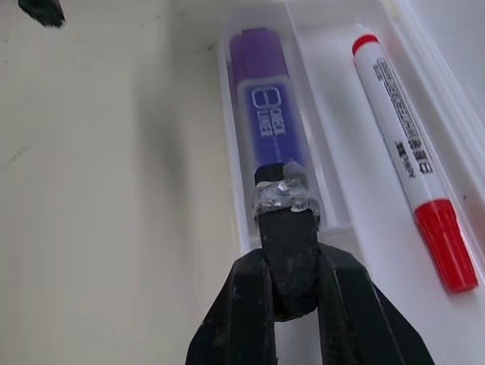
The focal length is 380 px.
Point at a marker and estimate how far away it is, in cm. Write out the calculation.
Pixel: (422, 184)
Opposite edges: (397, 170), (429, 157)
Span in pixels = sqrt((429 - 397)^2 + (170 - 157)^2) = 35 px
Physical span ≈ 1.3 cm
Distance from the camera = focal length * physical span / span in pixels = 380 * 1.3 / 35 = 14.1 cm
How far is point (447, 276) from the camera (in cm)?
12.8
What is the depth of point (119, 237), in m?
0.149
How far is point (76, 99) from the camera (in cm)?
18.9
